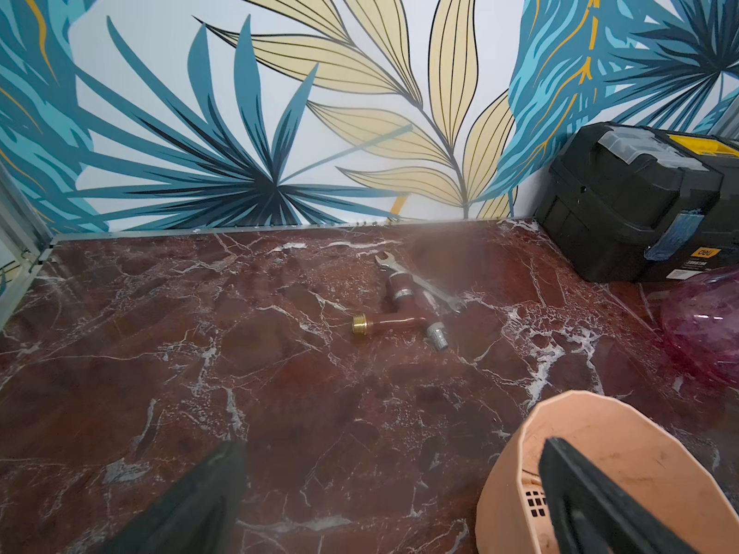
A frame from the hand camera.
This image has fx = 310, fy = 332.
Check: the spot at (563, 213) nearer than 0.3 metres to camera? no
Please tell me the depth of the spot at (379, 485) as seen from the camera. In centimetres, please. 27.5 centimetres
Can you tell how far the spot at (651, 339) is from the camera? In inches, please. 16.5 inches
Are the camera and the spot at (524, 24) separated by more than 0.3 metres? yes
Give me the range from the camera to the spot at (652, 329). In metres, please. 0.433 metres
